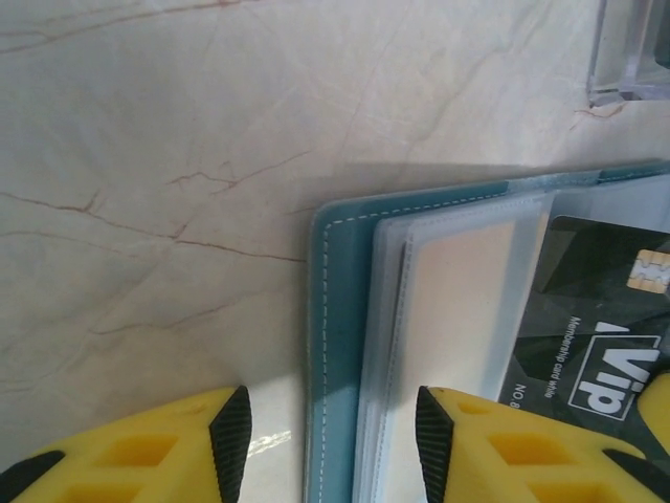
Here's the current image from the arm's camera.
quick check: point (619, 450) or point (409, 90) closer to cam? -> Point (619, 450)
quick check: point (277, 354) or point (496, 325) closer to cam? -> Point (277, 354)
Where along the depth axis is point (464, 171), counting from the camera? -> Roughly 104 millimeters
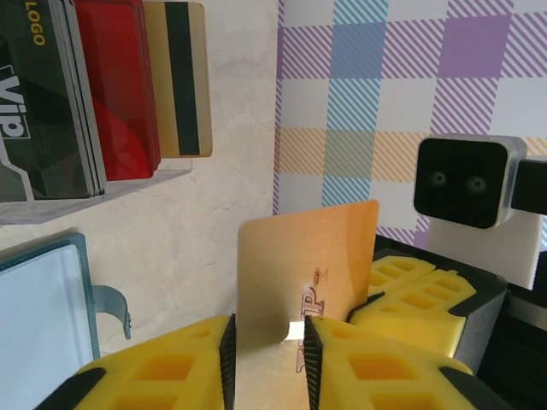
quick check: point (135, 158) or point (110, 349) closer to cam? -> Point (135, 158)
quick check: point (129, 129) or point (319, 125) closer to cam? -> Point (129, 129)
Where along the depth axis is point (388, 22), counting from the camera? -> Roughly 545 millimeters
